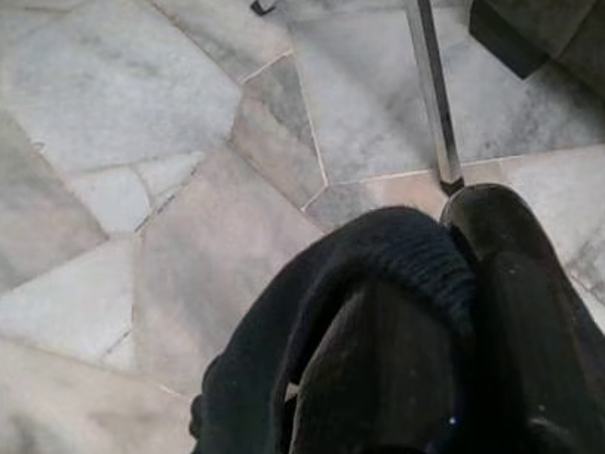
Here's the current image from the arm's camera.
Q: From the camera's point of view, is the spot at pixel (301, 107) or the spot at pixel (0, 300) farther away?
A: The spot at pixel (301, 107)
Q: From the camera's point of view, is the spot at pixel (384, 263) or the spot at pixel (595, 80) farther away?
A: The spot at pixel (595, 80)
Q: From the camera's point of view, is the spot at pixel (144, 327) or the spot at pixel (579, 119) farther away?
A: The spot at pixel (579, 119)
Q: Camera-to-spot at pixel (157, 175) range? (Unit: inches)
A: 31.8 in
